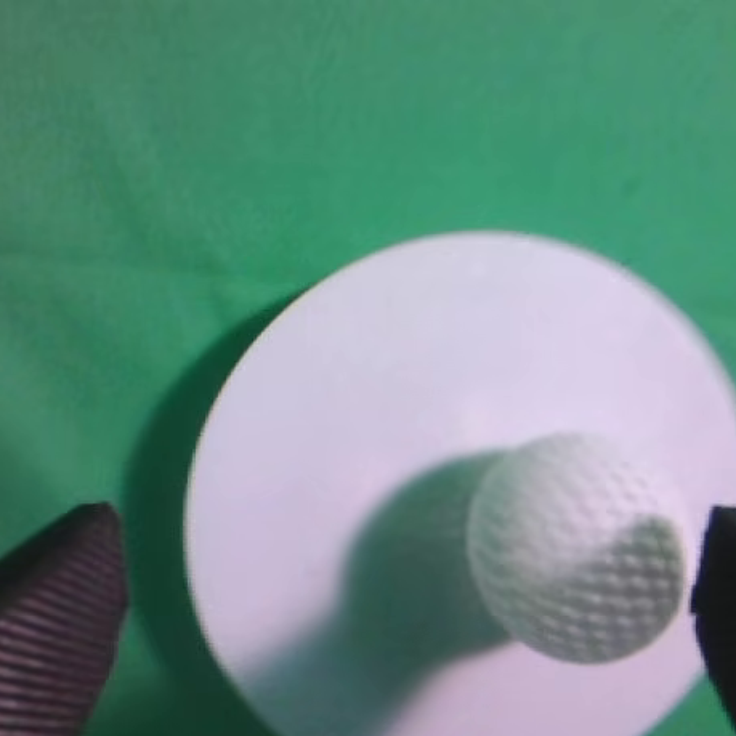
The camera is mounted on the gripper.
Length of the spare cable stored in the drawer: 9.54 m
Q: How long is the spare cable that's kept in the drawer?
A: The spare cable is 9.54 m long.
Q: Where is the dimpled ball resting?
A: The dimpled ball is on the round white plate.
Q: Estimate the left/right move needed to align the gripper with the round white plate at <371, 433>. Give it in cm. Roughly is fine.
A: 1 cm to the left.
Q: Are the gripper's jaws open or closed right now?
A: The gripper is open.
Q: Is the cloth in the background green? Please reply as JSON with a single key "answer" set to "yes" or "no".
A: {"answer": "yes"}
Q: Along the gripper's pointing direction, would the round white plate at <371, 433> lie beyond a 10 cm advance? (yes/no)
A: No.
